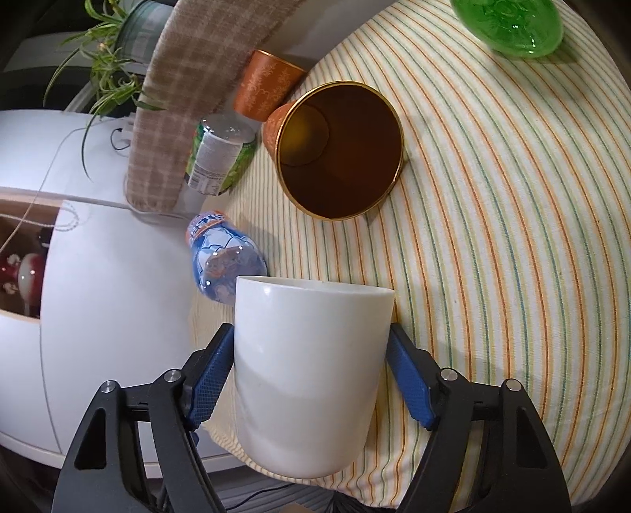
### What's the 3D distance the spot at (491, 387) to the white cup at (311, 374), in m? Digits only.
0.068

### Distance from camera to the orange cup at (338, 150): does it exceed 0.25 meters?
no

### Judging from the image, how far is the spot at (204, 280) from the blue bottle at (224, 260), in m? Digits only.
0.025

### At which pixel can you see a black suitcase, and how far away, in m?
black suitcase not found

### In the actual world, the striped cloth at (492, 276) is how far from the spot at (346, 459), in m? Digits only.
0.102

